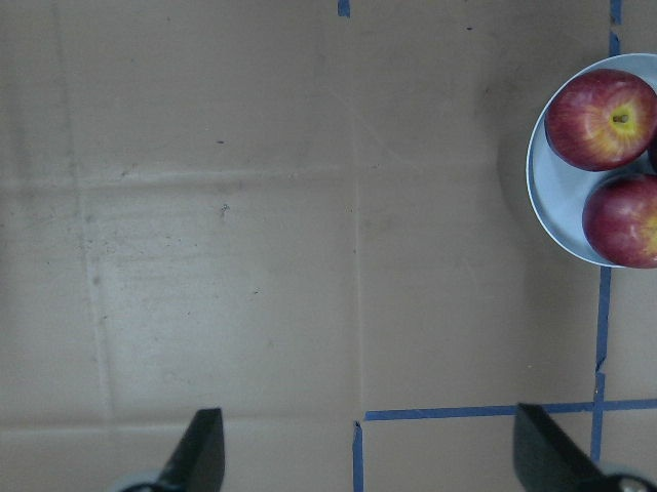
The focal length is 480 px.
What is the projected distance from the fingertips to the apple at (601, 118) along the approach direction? Approximately 0.210 m
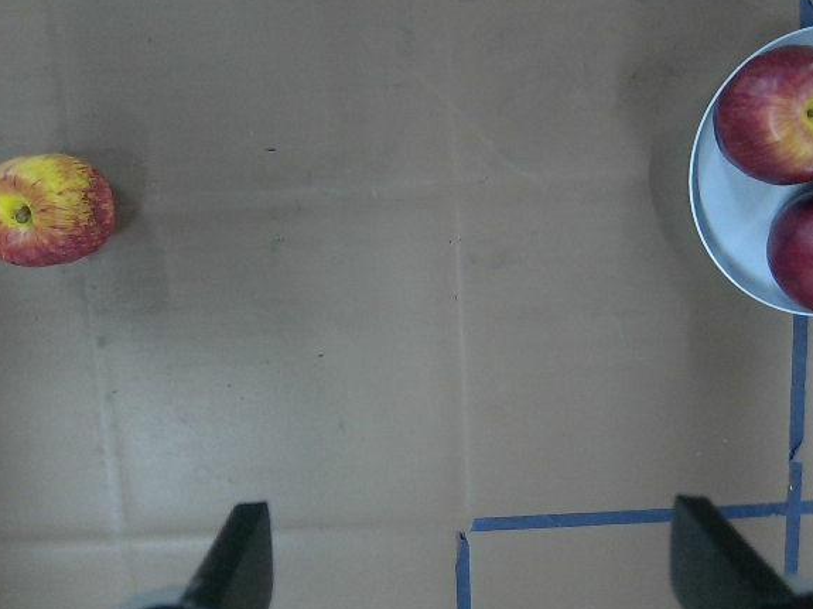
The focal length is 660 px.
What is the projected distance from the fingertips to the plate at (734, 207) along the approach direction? Approximately 0.280 m
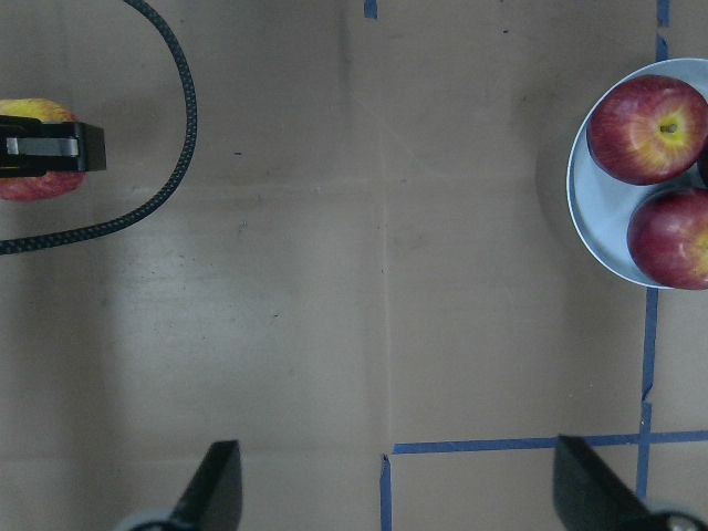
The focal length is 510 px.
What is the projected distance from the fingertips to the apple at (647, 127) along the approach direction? Approximately 0.211 m
